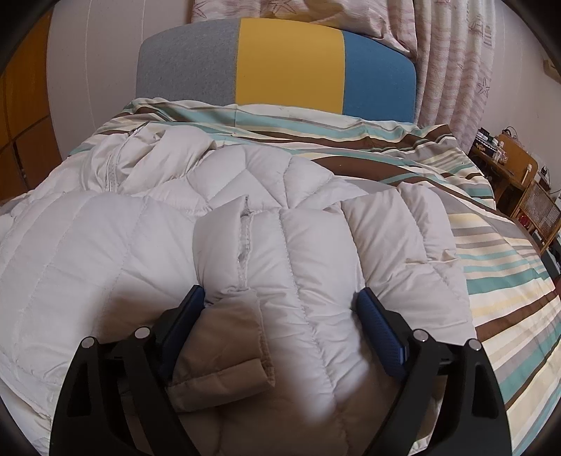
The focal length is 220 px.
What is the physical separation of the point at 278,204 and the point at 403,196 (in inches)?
3.65

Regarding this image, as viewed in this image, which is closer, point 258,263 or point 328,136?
point 258,263

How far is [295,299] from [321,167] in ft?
0.455

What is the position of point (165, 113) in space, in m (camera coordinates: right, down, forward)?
(-0.352, -0.371, 0.521)

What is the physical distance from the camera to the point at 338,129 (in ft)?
2.153

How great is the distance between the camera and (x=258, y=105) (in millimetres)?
605

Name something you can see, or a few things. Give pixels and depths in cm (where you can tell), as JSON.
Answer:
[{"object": "jacket", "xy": [245, 196]}, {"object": "headboard", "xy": [281, 63], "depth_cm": 55.6}]

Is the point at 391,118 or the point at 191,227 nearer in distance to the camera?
the point at 191,227

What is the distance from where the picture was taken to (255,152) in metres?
0.192

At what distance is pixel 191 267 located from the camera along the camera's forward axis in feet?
0.359

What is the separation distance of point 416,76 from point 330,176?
3.238 ft

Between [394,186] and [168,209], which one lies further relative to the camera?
[394,186]

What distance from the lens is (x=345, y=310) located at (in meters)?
0.098

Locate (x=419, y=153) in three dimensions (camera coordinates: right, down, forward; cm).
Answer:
(47.5, -27.5, 59.5)

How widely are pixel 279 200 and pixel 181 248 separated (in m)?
0.082

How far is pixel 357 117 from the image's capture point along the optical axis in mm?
679

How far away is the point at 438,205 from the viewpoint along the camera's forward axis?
13.0 cm

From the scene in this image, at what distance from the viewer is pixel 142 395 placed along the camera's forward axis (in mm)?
38
